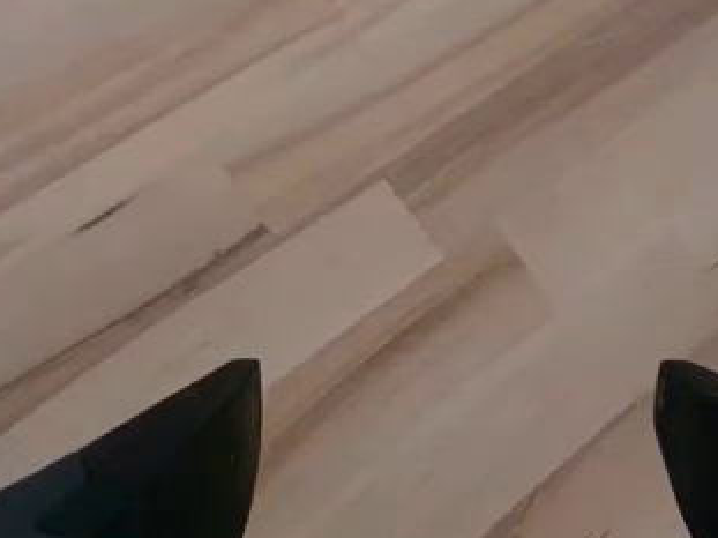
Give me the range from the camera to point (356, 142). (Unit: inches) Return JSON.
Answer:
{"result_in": 12.4}
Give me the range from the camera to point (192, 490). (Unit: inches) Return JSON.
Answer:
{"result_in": 3.1}
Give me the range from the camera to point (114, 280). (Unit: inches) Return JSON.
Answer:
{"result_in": 11.4}
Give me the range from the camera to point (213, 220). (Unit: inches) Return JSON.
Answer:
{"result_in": 11.8}
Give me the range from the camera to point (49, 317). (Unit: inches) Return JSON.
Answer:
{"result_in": 11.2}
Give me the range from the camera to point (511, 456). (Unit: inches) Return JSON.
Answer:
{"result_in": 11.4}
